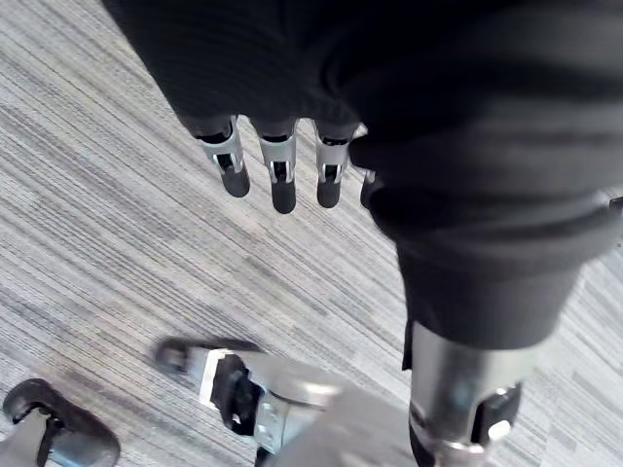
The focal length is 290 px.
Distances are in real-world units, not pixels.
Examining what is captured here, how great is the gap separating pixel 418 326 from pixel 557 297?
34 mm

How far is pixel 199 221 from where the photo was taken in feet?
1.931

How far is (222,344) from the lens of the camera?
57.2 centimetres

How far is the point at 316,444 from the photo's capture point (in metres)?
0.259

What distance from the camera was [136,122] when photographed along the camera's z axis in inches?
22.49

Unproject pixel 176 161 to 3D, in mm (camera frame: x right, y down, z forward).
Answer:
(-289, -164, 588)

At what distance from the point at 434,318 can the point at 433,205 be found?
0.033 meters

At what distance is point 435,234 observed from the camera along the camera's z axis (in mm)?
61

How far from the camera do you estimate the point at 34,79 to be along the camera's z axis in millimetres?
518

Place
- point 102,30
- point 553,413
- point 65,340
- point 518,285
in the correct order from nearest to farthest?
1. point 518,285
2. point 65,340
3. point 102,30
4. point 553,413

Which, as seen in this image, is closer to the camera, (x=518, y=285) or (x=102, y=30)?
(x=518, y=285)

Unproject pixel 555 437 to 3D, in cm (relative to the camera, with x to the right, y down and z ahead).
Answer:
(72.4, 59.6, 88.5)

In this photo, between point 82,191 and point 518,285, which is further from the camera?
point 82,191

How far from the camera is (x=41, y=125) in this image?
20.25 inches

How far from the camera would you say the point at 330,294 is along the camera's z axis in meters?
0.672

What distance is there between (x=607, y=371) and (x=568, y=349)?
0.248 meters

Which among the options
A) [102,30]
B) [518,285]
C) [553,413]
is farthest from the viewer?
[553,413]

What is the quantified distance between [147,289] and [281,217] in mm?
297

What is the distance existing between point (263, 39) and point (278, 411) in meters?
0.344

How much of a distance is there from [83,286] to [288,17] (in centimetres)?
61.9

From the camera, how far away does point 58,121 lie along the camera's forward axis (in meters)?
0.525

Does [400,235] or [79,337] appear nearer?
[400,235]

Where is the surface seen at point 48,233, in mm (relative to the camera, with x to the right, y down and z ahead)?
(-468, -18, 500)
